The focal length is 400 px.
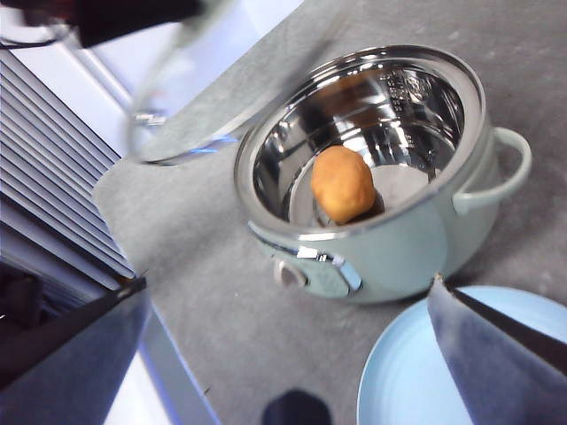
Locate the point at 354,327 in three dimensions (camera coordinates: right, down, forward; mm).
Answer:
(64, 116, 398)

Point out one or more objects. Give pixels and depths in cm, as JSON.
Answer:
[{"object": "potato", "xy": [343, 182], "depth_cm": 37.8}]

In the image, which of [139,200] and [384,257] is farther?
[139,200]

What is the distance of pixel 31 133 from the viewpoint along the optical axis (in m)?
1.25

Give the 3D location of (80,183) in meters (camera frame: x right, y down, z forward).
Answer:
(-0.729, -0.095, 1.391)

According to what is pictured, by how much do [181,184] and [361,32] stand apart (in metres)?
0.42

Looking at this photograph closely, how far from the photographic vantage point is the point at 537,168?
0.42 metres

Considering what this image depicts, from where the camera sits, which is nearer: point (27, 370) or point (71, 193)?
point (27, 370)

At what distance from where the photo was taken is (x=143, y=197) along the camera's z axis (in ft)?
2.28

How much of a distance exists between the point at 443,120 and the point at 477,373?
0.32m

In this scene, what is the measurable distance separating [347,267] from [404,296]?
0.07 metres

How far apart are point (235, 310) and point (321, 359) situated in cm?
12.7

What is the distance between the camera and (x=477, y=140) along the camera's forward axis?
29.5cm

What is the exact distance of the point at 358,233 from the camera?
0.30 meters

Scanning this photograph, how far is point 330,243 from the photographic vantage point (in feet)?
1.02

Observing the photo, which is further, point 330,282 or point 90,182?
point 90,182

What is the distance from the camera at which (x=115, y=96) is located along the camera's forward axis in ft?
4.35

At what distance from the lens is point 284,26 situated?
0.87 meters
